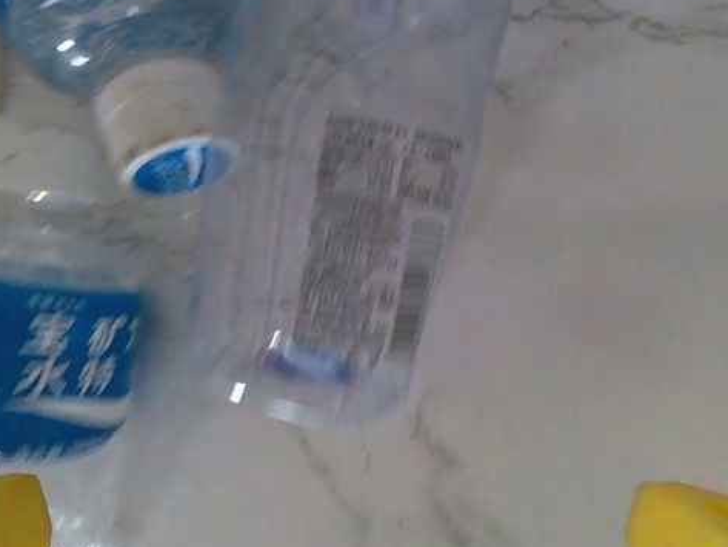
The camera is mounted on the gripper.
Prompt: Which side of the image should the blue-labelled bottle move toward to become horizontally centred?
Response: Right

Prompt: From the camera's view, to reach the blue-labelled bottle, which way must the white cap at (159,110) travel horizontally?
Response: Left

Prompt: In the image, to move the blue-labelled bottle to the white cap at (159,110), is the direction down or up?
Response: Up

